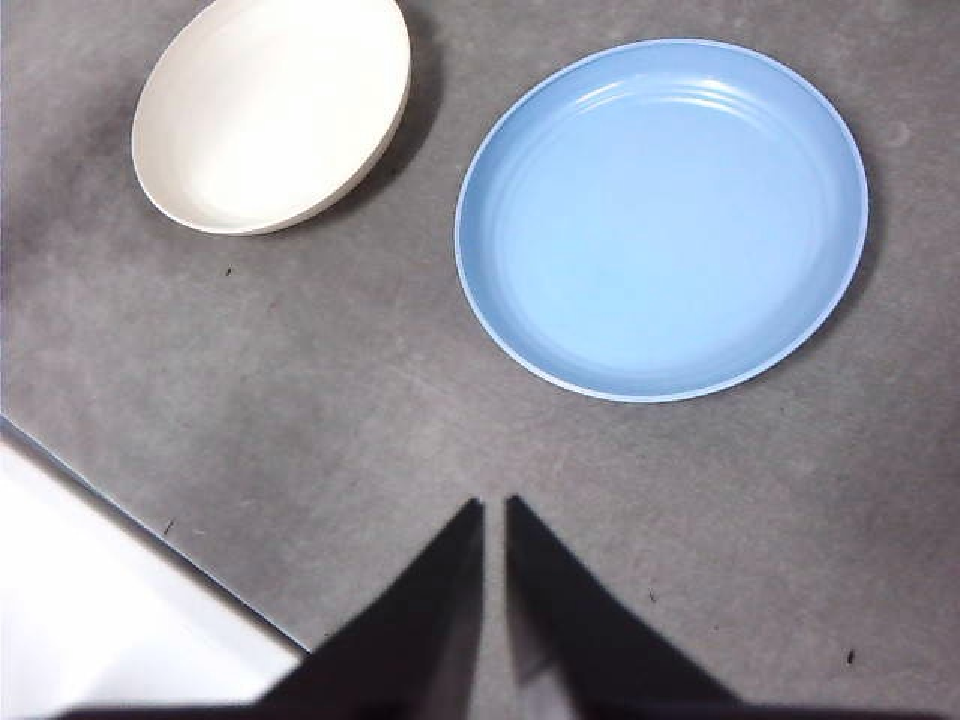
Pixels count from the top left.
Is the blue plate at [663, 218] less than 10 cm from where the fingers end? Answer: No
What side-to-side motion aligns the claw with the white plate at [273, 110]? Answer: 14.5 cm to the left
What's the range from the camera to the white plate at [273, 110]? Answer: Approx. 45.1 cm
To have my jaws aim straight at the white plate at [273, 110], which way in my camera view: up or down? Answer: Up
